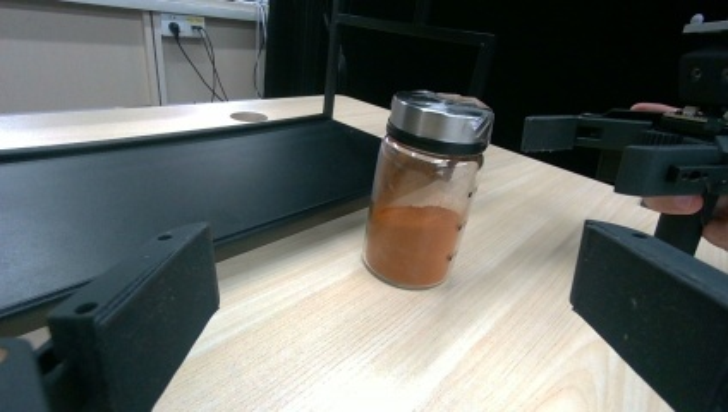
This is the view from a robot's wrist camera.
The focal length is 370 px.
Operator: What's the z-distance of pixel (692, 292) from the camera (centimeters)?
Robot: Maybe 6.4 cm.
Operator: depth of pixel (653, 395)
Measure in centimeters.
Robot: Pixel (653, 395) sits about 18.2 cm away.
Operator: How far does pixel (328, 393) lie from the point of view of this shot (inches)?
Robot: Its depth is about 6.5 in.
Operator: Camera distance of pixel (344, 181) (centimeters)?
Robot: Roughly 32.8 cm.
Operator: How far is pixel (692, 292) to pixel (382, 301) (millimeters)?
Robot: My estimate is 169 mm.
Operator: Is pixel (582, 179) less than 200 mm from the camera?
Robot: No.
